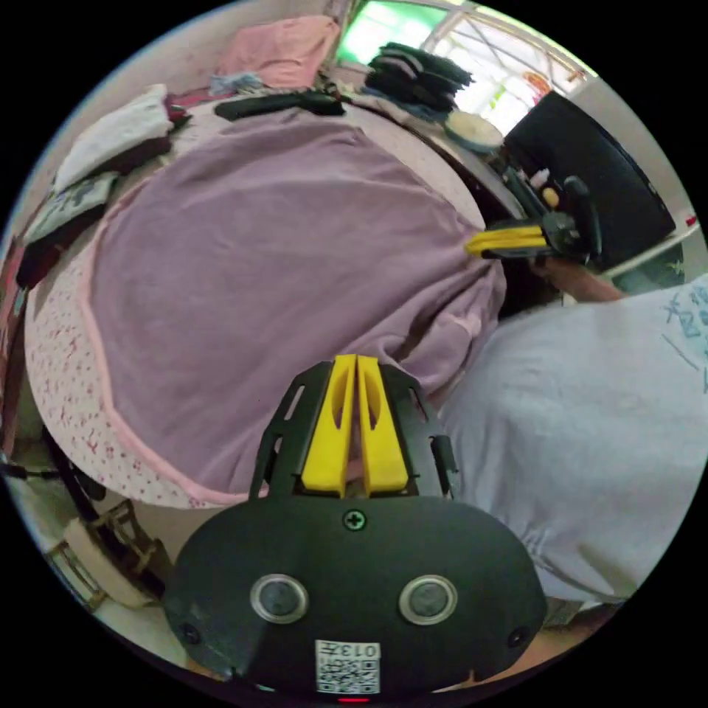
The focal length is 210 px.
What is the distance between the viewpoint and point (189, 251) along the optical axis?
0.190 meters

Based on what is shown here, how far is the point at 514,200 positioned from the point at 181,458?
1253 millimetres

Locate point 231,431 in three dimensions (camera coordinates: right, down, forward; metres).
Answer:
(-0.128, 0.073, 0.182)

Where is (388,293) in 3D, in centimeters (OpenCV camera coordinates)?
(4.1, -8.7, 26.2)

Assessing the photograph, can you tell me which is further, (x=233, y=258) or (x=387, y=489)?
(x=233, y=258)

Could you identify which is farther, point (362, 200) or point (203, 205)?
point (362, 200)

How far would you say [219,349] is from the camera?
0.621 feet

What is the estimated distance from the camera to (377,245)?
273mm

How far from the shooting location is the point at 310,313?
22.5cm

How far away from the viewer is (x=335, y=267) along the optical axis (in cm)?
24.5

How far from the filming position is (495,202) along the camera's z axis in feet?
1.690

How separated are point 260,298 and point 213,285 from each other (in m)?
0.062

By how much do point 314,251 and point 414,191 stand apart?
28.2 centimetres

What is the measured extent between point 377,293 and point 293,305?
107 millimetres

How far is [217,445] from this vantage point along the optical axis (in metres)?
0.174

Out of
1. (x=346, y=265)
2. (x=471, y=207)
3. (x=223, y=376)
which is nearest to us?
(x=223, y=376)

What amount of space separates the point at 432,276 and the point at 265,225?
253 mm

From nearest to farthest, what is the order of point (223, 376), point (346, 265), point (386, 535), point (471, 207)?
point (386, 535) < point (223, 376) < point (346, 265) < point (471, 207)

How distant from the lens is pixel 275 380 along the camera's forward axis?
202mm

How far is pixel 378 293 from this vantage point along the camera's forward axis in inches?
10.14

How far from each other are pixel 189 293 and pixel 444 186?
0.627 m

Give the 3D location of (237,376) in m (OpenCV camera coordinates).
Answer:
(-0.123, 0.017, 0.191)
